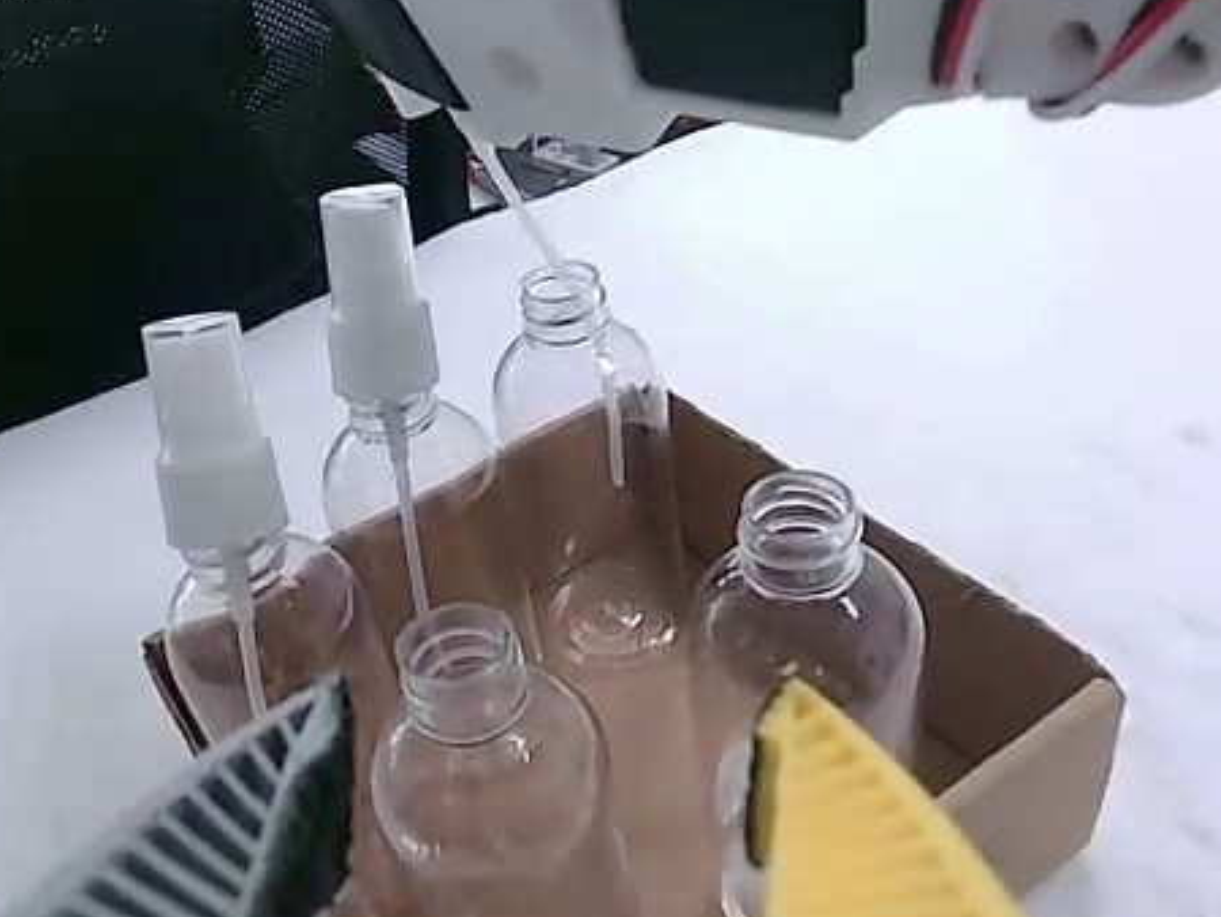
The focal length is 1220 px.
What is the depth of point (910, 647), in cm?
20.7
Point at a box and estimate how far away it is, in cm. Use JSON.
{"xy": [1045, 782], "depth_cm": 23.8}
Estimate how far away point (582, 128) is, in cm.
16.9
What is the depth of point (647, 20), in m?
0.147
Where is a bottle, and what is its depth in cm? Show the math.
Location: (489, 769)
Edge pixels: (407, 878), (609, 800)
Size in the image = √((609 − 407)² + (878 − 800)²) = 217 px
Real size ≈ 3.5 cm
Distance from the camera = focal length × real size / size in the image = 1220 × 3.5 / 217 = 19.7 cm
